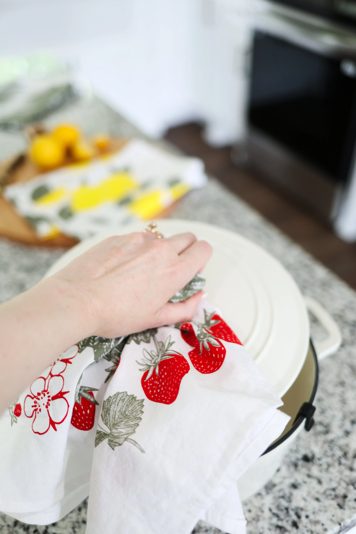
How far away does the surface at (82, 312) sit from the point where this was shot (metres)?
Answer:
around 0.464 metres
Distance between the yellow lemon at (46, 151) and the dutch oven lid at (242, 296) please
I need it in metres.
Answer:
around 0.531 metres
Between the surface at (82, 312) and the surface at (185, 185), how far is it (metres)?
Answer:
around 0.461 metres
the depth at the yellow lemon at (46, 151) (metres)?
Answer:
around 0.961 metres
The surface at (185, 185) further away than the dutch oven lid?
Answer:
yes
